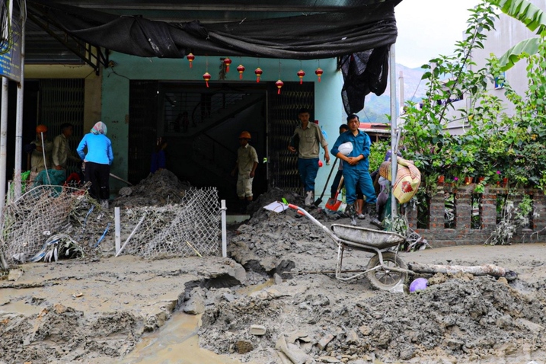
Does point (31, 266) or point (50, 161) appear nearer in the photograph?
point (31, 266)

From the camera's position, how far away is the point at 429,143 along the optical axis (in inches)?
319

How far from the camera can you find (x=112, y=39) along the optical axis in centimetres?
723

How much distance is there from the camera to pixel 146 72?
1068 centimetres

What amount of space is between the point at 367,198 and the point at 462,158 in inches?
65.4

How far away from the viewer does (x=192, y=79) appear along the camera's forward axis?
35.1ft

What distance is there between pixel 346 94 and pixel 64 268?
6105 millimetres

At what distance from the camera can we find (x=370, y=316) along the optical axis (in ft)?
15.0

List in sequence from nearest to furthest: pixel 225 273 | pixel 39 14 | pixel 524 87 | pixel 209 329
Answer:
pixel 209 329, pixel 225 273, pixel 39 14, pixel 524 87

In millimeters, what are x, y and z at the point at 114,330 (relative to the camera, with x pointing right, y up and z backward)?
(-1365, -1272, -4387)

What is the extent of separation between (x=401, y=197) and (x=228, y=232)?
293 cm

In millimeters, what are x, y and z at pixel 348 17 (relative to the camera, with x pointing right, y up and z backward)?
(1135, 2474, -7514)

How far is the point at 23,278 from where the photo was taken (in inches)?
224

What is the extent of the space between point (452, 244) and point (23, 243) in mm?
6117

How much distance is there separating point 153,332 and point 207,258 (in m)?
2.17

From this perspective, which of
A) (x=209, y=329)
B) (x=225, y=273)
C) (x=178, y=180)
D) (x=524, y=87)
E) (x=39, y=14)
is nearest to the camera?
(x=209, y=329)

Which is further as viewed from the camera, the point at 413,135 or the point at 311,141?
the point at 311,141

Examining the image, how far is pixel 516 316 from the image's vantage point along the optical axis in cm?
473

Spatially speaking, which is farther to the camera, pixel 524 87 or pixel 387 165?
pixel 524 87

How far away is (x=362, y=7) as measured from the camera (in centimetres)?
754

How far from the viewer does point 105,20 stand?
738cm

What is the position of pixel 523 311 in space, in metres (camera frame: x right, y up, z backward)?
(2.31, -1.19, -4.77)

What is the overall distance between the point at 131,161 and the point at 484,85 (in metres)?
7.07
